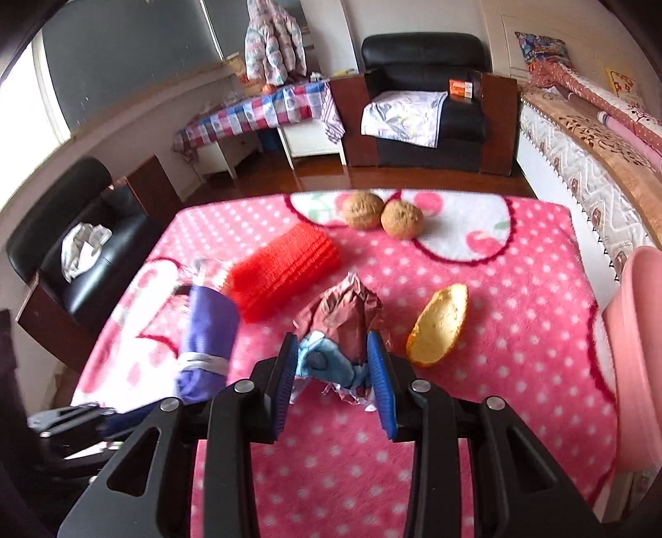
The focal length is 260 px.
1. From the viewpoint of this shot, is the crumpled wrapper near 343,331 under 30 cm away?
yes
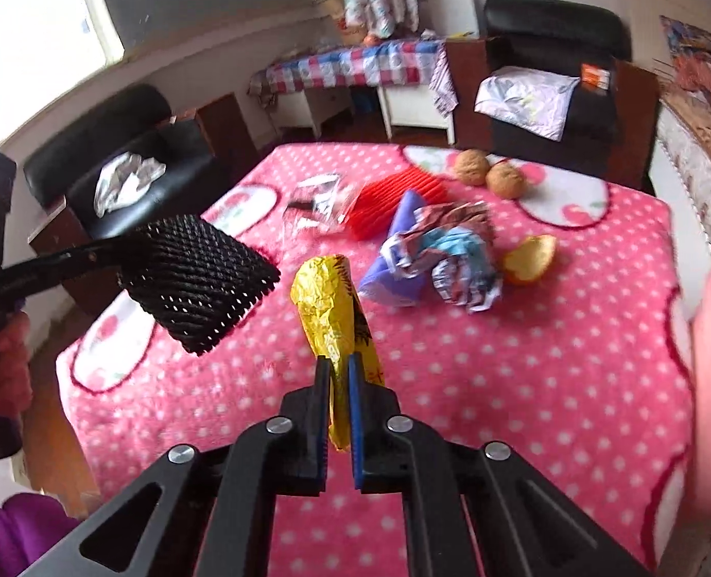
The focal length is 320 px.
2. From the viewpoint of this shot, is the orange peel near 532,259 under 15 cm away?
no
